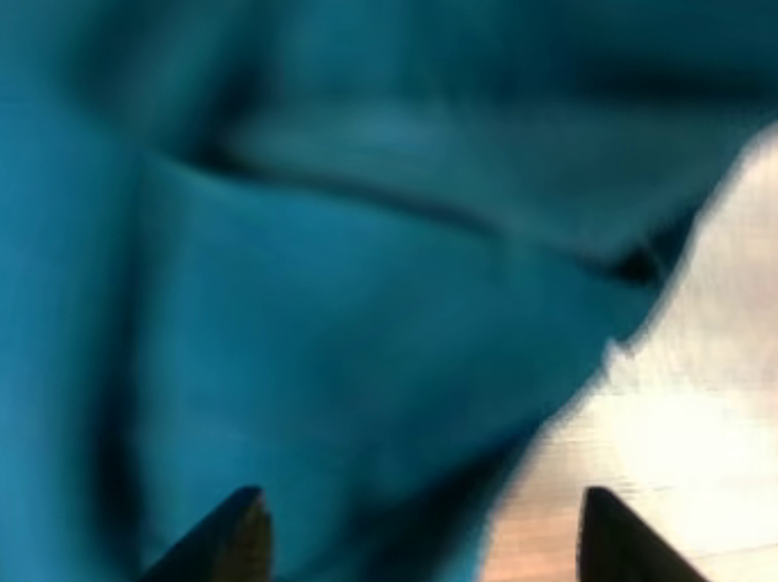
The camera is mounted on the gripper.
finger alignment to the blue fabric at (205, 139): 58mm left and 16mm up
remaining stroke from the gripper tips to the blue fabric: 116mm
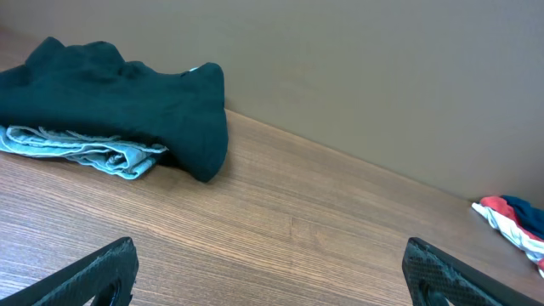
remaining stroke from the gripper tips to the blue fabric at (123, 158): 225mm
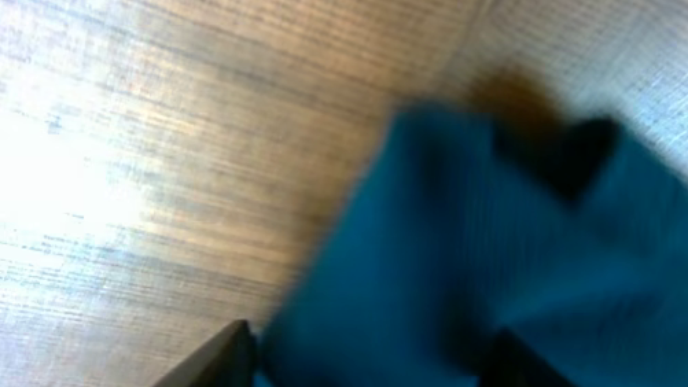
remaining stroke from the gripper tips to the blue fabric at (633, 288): 28mm
